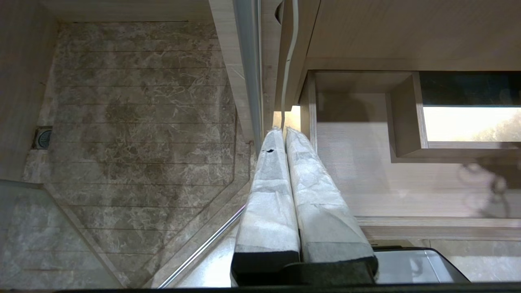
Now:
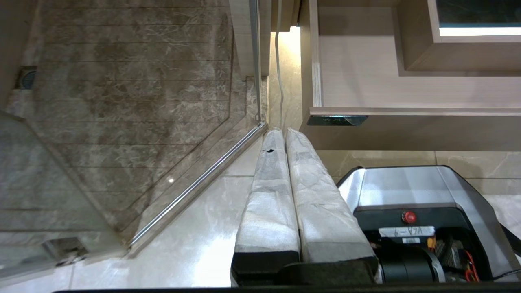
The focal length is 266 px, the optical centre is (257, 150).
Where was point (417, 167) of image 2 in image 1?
[406, 251]
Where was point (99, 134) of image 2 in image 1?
[112, 196]
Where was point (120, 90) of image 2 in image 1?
[130, 153]
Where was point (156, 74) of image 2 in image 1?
[164, 136]
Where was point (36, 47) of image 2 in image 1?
[51, 108]
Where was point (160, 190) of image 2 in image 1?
[170, 251]
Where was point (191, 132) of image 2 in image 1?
[198, 195]
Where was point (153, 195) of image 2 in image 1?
[164, 256]
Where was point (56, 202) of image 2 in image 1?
[73, 262]
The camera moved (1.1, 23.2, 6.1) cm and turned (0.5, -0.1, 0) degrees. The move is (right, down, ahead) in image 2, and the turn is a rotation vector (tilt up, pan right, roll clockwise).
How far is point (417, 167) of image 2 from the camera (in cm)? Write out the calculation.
Match in image 1: (406, 251)
Lens distortion: small
With the camera's turn undone = (406, 251) rotated by (-0.5, 0.1, 0) degrees = (407, 254)
Parallax in y = 254 − 167 = 87 px
Pixels from centre = 254 − 150 = 104 px
Depth = (focal length × move down − pixels from centre × move ahead) / parallax = (266 × 23.2 − 104 × 6.1) / 87 = (6171.2 − 634.4) / 87 = 5536.8 / 87 = 63.6 cm
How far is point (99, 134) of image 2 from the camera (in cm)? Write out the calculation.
Match in image 1: (112, 196)
Lens distortion: small
With the camera's turn undone = (112, 196) rotated by (-0.5, 0.1, 0) degrees = (112, 198)
Parallax in y = 198 − 134 = 64 px
Pixels from centre = 198 − 150 = 48 px
Depth = (focal length × move down − pixels from centre × move ahead) / parallax = (266 × 23.2 − 48 × 6.1) / 64 = (6171.2 − 292.8) / 64 = 5878.4 / 64 = 91.8 cm
